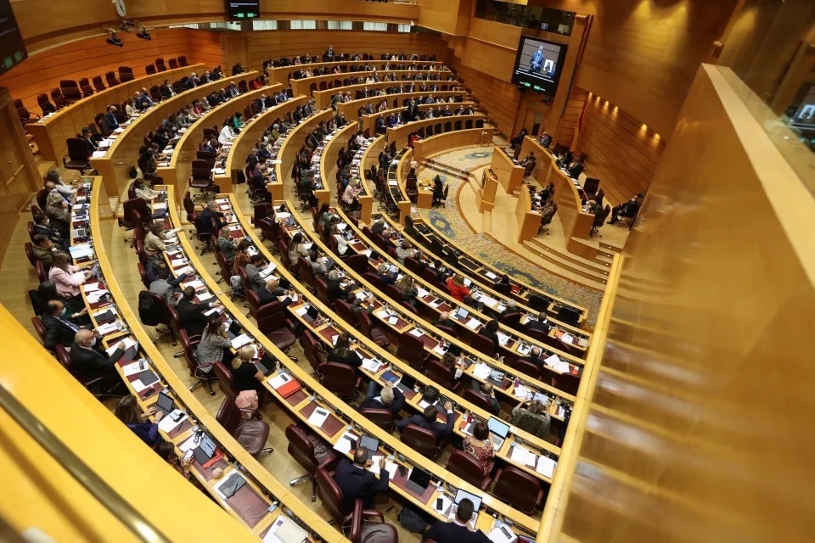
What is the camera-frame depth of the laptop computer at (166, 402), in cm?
461.7
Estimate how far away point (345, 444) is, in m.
4.59
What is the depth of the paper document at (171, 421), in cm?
444.9
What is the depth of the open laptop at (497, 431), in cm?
498.8
